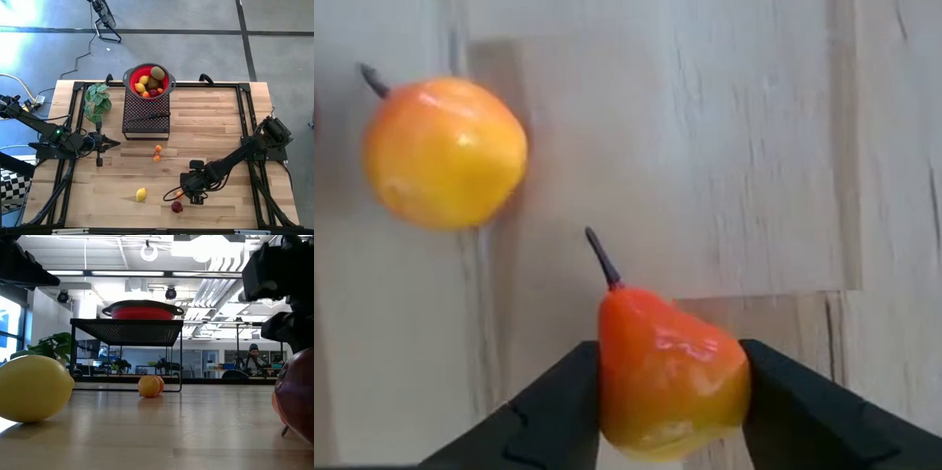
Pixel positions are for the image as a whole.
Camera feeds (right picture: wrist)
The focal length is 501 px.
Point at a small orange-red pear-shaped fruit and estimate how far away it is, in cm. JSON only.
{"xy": [668, 372], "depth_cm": 8.9}
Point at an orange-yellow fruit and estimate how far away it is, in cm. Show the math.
Pixel: (444, 149)
Opposite edges: (363, 142), (526, 164)
Size in the image = sqrt((526 - 363)^2 + (164 - 142)^2) = 164 px
Physical size: about 3.1 cm
Distance = focal length * physical size / size in the image = 501 * 3.1 / 164 = 9.5 cm
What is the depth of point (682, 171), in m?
0.115
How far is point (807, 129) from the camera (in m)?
0.112
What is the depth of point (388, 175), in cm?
9.2
